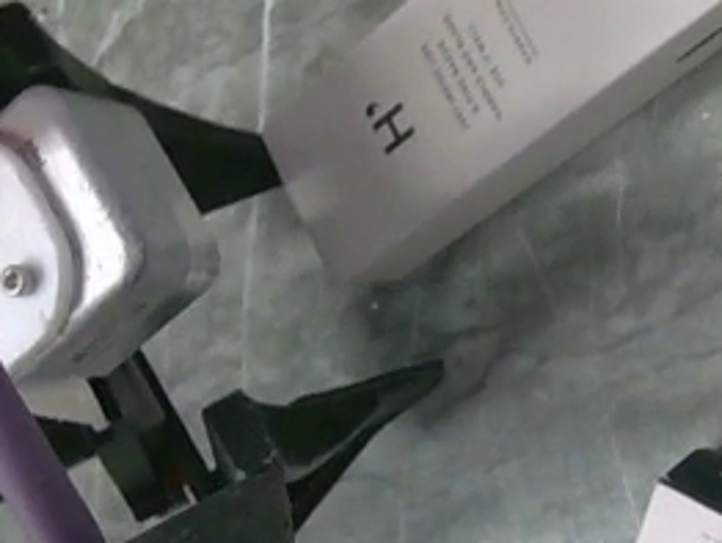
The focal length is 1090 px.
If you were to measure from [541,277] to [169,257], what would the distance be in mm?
154

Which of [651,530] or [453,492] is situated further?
[453,492]

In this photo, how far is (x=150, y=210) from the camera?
20.5 cm

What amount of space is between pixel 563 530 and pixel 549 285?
0.253 feet

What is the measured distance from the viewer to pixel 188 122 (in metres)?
0.332

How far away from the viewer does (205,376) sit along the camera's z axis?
424mm

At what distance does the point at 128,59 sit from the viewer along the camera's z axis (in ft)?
1.443

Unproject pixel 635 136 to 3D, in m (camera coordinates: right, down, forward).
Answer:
(0.079, -0.039, 0.310)

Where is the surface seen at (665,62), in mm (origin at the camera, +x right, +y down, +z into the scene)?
(80, -56, 282)

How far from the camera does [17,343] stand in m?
0.206

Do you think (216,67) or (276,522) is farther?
(216,67)

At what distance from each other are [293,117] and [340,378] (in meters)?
0.092

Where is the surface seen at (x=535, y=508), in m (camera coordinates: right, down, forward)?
(0.055, 0.075, 0.336)

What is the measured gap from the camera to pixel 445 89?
0.312m

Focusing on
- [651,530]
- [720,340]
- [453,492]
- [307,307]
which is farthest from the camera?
[307,307]

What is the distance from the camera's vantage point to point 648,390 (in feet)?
1.017

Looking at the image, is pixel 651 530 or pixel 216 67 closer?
pixel 651 530

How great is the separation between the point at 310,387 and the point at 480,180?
119 millimetres

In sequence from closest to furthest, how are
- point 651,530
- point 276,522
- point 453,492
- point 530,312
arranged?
point 276,522
point 651,530
point 530,312
point 453,492

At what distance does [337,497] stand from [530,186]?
0.135 metres

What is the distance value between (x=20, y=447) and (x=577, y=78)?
174 millimetres

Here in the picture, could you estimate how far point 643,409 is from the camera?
31.1 cm

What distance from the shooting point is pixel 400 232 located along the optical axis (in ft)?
1.063
